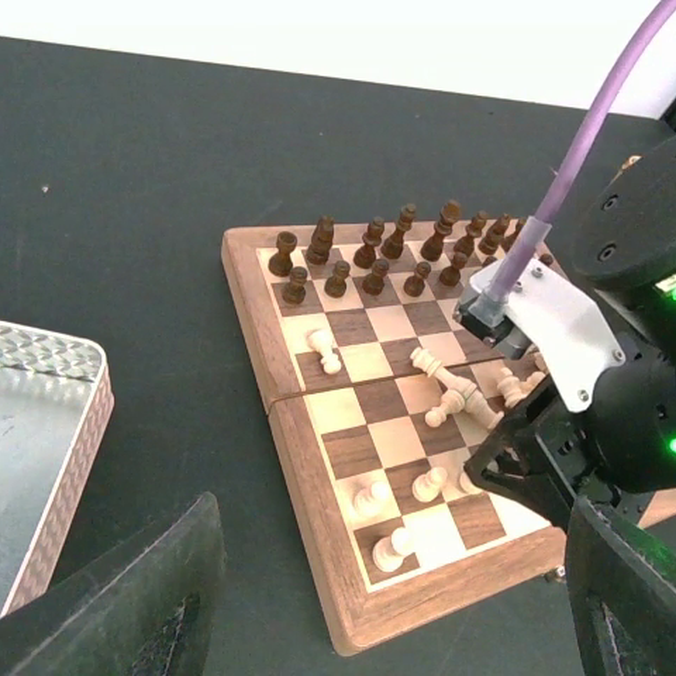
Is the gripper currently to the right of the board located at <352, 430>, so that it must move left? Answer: yes
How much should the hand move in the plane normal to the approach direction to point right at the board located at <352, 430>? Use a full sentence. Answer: To center the board located at <352, 430> on the tool axis, the gripper moves 1.1 inches to the left and 4.9 inches down.
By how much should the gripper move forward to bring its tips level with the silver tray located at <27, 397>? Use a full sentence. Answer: Ignoring sideways offset, the silver tray located at <27, 397> is ahead of the fingertips along the gripper's pointing direction by 7.5 inches.
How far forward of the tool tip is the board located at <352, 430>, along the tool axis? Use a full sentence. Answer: Moving straight along its axis, the tool tip reaches the level of the board located at <352, 430> after 8.3 inches.
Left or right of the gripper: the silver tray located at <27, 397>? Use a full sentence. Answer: To center on the silver tray located at <27, 397>, the arm must translate left.
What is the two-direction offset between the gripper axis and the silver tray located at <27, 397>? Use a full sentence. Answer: Aligning the claw with the silver tray located at <27, 397> in the gripper's own frame takes 8.3 inches to the left and 3.6 inches down.
